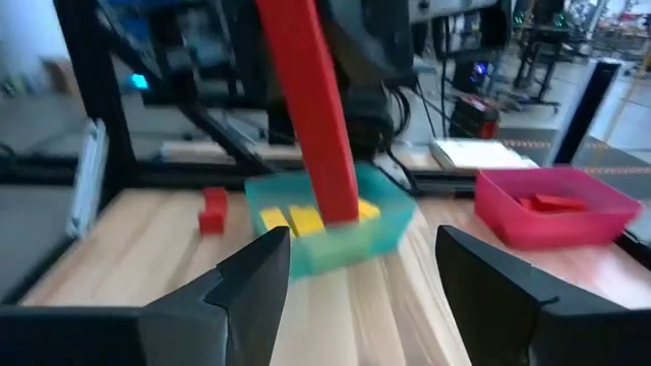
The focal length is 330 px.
the point at column 40, row 82/the point at column 55, row 126 farther from lens:
The point at column 40, row 82.
range the point at column 241, row 173 to the point at column 55, row 126:
2.877m.
range delta the point at column 24, row 53 minus the point at column 616, row 247:
2.491m.
dist the point at column 24, row 53 to the point at column 377, row 233:
3.994m.
camera-to-point at column 241, row 173 distance:
0.535m.
